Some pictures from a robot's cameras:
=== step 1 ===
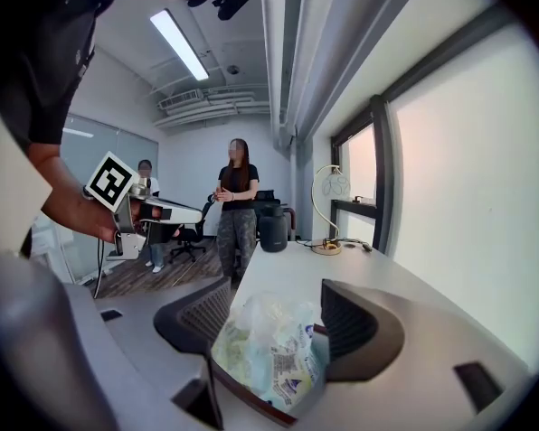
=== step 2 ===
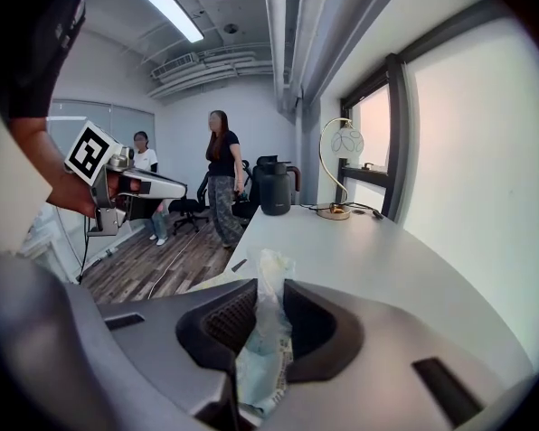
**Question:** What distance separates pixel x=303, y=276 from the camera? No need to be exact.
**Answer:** around 27 cm

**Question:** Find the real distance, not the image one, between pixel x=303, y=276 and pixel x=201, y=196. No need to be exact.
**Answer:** around 238 cm

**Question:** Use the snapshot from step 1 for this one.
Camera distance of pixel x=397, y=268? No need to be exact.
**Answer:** around 38 cm

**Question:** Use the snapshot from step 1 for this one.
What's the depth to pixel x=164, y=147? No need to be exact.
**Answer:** around 275 cm

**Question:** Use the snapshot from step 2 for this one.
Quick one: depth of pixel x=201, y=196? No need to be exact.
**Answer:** around 224 cm

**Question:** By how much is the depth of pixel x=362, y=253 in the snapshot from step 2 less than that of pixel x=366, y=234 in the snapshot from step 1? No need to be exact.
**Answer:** 80 cm

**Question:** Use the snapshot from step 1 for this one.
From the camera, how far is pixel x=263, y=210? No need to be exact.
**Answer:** around 65 cm

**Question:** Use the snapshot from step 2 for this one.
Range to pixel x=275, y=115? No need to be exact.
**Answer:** around 225 cm

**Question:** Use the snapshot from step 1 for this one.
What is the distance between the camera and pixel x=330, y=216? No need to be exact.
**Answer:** around 175 cm

